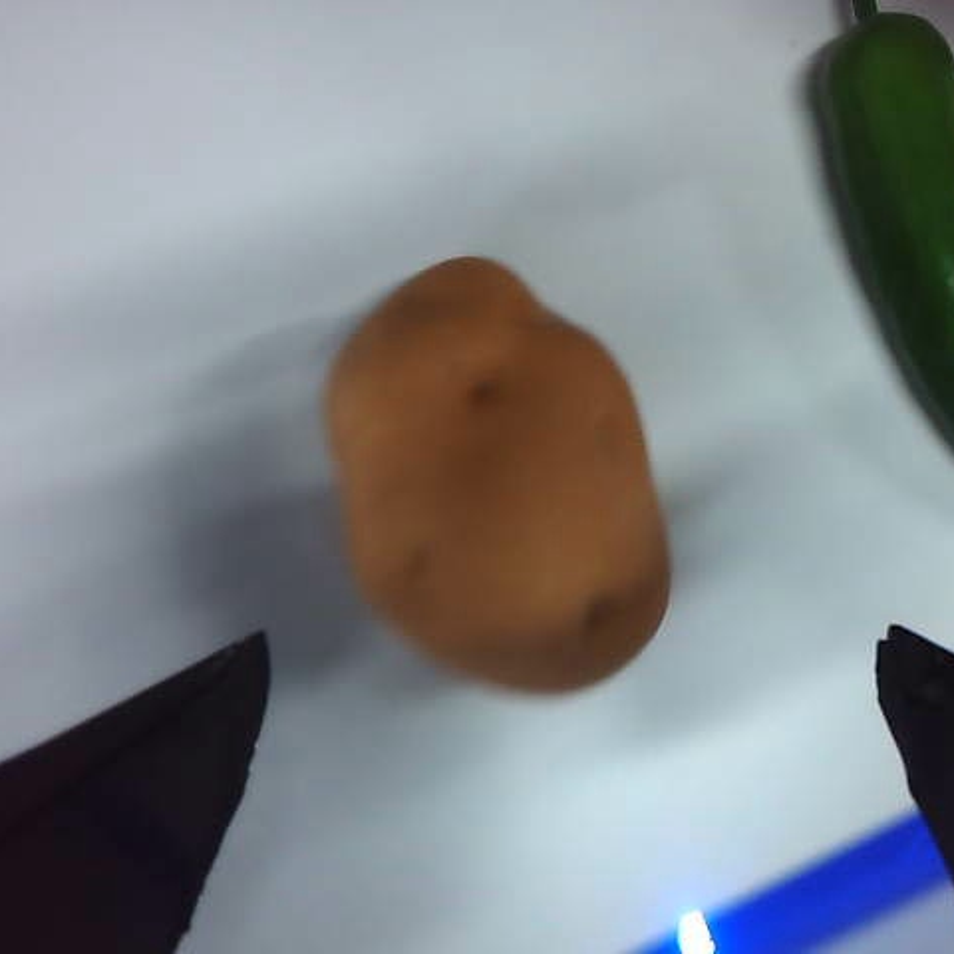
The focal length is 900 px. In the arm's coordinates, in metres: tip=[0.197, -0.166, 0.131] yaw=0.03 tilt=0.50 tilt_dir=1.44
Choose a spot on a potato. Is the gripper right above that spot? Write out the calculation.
Potato: at (507, 535)
Going straight down, the gripper lands at: (562, 669)
Error right in the image ≈ -0.010 m
Error up in the image ≈ 0.025 m
Image right, in the arm's axes = (cos(yaw), sin(yaw)) = (cos(0.03), sin(0.03)) = (1.000, 0.030)
Image up, in the arm's axes = (-sin(yaw), cos(yaw)) = (-0.030, 1.000)
Move = error right × image right + error up × image up = -0.010 × (1.000, 0.030) + 0.025 × (-0.030, 1.000) = (-0.011, 0.025) m
Target = tip + move = (0.197, -0.166) + (-0.011, 0.025) = (0.186, -0.141) m
Length of the move = √((-0.011)² + 0.025²) = 0.027 m
Lined up (within 0.02 m)? 0.027 ≥ 0.02, so no
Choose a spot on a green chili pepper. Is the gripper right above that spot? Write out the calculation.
Green chili pepper: at (891, 94)
Going straight down, the gripper lands at: (562, 669)
Error right in the image ≈ 0.083 m
Error up in the image ≈ 0.134 m
Image right, in the arm's axes = (cos(yaw), sin(yaw)) = (cos(0.03), sin(0.03)) = (1.000, 0.030)
Image up, in the arm's axes = (-sin(yaw), cos(yaw)) = (-0.030, 1.000)
Move = error right × image right + error up × image up = 0.083 × (1.000, 0.030) + 0.134 × (-0.030, 1.000) = (0.079, 0.136) m
Target = tip + move = (0.197, -0.166) + (0.079, 0.136) = (0.276, -0.030) m
Length of the move = √(0.079² + 0.136²) = 0.157 m
Lined up (within 0.02 m)? 0.157 ≥ 0.02, so no
